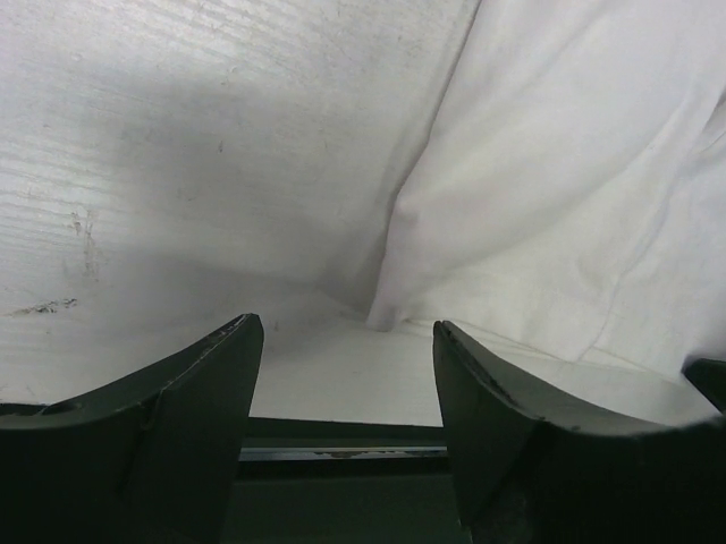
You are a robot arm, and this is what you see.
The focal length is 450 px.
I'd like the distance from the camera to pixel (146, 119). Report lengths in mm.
126 millimetres.
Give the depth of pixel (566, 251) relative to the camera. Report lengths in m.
0.192 metres.
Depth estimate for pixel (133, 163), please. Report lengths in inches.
5.1 inches.
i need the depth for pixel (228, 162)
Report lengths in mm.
137 millimetres.
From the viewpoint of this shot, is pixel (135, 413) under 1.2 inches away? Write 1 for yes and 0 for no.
0
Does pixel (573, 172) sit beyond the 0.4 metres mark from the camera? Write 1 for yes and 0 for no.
0
